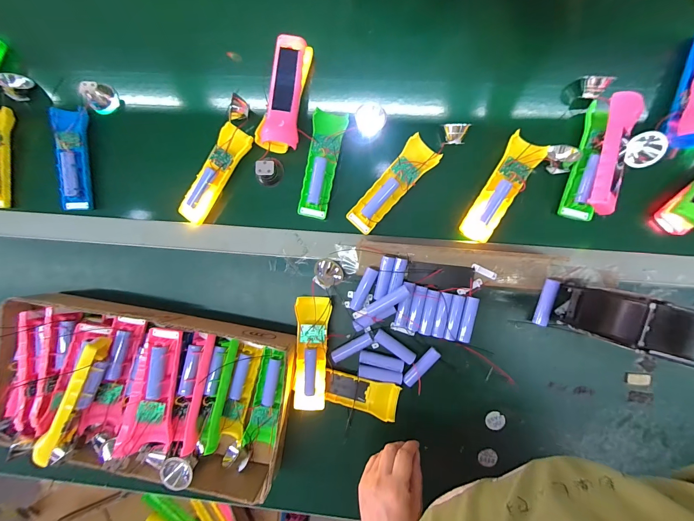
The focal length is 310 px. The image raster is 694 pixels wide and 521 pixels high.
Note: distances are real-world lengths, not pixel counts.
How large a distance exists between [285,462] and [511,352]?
0.371 metres

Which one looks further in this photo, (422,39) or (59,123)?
(422,39)

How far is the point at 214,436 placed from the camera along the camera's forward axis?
41.4 centimetres

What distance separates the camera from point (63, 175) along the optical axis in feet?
1.506

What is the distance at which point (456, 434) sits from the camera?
45.8cm

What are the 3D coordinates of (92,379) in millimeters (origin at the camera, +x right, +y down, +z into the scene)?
(-323, 152, 389)

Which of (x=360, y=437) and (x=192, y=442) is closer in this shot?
(x=192, y=442)

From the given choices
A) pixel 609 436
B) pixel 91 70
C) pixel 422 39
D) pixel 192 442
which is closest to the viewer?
pixel 192 442

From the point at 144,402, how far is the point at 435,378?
395 mm

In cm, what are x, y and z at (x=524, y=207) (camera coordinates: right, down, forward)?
(24.9, -7.4, 43.0)

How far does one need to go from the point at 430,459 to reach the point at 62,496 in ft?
2.880

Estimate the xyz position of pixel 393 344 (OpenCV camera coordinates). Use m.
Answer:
(0.069, 0.124, 0.454)

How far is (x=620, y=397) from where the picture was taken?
43.7 cm

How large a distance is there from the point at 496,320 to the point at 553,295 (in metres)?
0.082

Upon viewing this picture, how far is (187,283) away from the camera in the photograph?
0.507m

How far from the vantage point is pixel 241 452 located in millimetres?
446

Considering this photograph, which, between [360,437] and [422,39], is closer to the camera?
[360,437]

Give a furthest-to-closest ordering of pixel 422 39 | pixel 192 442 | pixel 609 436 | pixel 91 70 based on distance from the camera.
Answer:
pixel 91 70, pixel 422 39, pixel 609 436, pixel 192 442

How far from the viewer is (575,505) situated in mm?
207

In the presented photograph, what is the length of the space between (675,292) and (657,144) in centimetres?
20.2

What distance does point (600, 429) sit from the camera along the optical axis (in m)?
0.439

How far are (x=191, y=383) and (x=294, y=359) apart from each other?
0.459ft

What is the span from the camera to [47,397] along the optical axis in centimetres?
40.4
